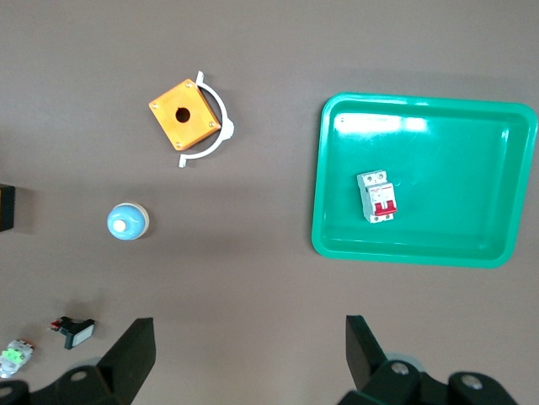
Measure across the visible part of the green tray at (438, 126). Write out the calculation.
Physical span: about 26.3 cm
Edge pixels: (419, 263), (430, 98)
Span in the image = sqrt((430 - 419)^2 + (263 - 98)^2) = 165 px
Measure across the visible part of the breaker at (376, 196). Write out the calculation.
Physical span: about 5.2 cm
Edge pixels: (361, 199), (393, 193)
Span in the image = sqrt((393 - 361)^2 + (199 - 193)^2) = 33 px
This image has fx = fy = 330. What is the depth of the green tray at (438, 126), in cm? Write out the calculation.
Distance = focal length * physical span / span in the image = 330 * 26.3 / 165 = 52.6 cm
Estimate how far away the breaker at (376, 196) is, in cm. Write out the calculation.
Distance = focal length * physical span / span in the image = 330 * 5.2 / 33 = 52.0 cm
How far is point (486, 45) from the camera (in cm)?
49.9
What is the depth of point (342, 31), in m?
0.500
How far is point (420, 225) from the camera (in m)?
0.550
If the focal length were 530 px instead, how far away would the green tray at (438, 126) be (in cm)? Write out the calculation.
Distance = focal length * physical span / span in the image = 530 * 26.3 / 165 = 84.5 cm
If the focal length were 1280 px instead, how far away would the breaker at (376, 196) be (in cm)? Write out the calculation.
Distance = focal length * physical span / span in the image = 1280 * 5.2 / 33 = 201.7 cm
